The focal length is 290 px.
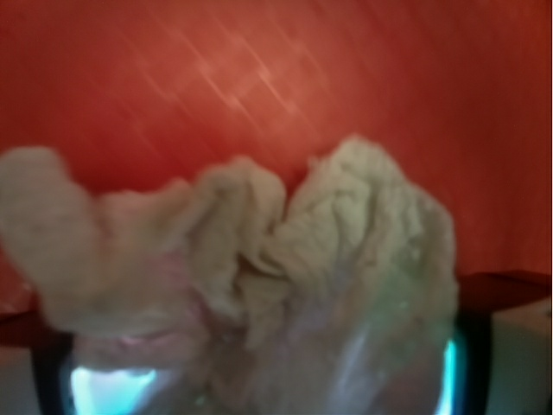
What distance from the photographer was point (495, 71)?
0.068 metres

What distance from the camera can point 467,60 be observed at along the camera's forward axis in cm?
6.7

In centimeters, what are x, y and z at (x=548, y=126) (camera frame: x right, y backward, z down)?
(8.3, -7.3, -2.5)

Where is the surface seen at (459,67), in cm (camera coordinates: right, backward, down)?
(4.9, -6.7, -3.6)

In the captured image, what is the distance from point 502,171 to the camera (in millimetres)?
73

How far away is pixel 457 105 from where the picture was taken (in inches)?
2.71

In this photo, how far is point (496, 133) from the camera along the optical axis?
0.071m

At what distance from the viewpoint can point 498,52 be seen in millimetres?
67

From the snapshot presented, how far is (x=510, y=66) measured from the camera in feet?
0.224

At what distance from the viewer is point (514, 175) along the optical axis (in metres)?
0.074

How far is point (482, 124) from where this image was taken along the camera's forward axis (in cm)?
7.0
